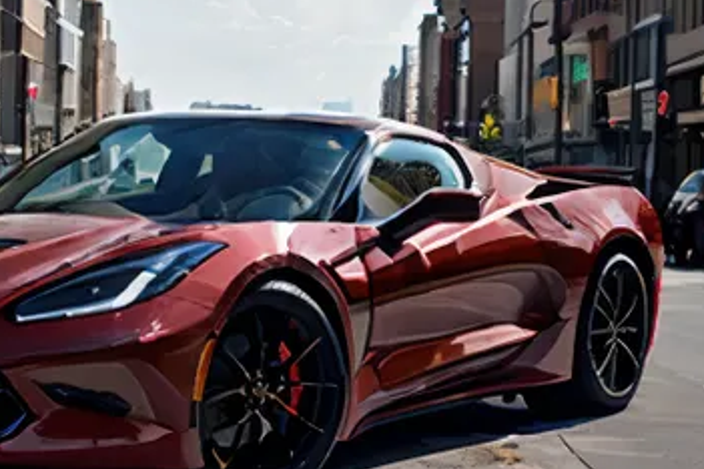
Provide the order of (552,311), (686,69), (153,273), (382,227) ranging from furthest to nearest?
(686,69) > (552,311) > (382,227) > (153,273)

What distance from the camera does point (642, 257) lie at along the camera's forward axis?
28.5 ft

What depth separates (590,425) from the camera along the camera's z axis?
8126mm

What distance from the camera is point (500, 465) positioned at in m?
6.89

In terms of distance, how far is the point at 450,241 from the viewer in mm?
7033

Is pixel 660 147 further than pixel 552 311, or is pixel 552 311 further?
pixel 660 147

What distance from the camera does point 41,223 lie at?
6126mm

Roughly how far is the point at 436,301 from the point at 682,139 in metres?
59.6

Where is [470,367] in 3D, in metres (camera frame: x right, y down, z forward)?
(0.46, 0.52, 7.22)

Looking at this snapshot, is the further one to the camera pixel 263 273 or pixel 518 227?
pixel 518 227

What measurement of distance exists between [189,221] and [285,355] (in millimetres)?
581

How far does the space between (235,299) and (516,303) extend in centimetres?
213

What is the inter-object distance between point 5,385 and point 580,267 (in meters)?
3.40

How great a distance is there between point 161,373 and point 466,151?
2.78 meters

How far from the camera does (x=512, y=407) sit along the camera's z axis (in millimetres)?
8786

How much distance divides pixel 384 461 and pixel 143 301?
5.71ft

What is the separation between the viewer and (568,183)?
848 centimetres

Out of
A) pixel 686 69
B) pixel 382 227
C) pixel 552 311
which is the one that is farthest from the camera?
pixel 686 69

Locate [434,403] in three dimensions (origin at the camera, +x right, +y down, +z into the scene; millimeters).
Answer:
(312, 645, 7041)

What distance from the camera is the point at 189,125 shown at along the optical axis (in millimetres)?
7130

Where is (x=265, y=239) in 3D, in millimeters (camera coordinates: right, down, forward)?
(-280, 16, 5990)

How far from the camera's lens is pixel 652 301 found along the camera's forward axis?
8.78 meters

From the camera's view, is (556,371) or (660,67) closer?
(556,371)
